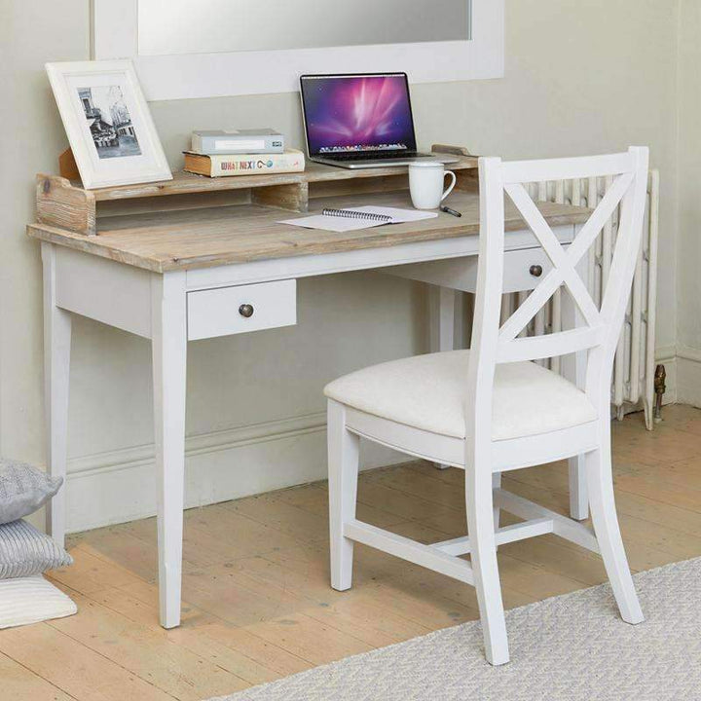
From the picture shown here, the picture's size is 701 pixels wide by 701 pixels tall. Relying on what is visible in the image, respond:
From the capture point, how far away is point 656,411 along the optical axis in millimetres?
5963

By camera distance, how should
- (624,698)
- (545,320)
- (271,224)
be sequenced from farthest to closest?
1. (545,320)
2. (271,224)
3. (624,698)

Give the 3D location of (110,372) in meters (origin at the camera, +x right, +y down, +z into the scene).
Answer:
(-0.52, 0.05, 4.53)

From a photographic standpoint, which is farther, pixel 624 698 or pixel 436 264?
pixel 436 264

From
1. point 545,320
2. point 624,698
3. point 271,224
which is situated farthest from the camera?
point 545,320

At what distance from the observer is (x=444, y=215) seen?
4.30 m

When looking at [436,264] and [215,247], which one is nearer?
[215,247]

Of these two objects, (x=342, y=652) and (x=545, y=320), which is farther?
(x=545, y=320)

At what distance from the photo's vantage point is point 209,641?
12.3 feet

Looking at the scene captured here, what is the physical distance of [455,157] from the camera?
482 cm

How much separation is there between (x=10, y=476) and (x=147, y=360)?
73cm

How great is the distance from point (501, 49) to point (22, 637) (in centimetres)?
219

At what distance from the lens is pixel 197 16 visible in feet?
14.5

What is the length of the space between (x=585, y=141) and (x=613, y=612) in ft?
6.61

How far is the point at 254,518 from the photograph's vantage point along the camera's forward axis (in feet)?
15.5

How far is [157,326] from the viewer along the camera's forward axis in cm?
363

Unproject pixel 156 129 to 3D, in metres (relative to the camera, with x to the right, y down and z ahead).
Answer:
(-0.40, -0.46, 4.35)

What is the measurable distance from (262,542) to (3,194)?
3.09ft

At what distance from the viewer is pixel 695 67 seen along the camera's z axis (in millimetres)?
5821

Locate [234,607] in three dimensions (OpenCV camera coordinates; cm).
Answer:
(-22, 49, 399)

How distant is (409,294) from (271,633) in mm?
1636

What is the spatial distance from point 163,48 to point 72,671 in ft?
4.72

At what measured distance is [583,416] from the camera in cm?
367
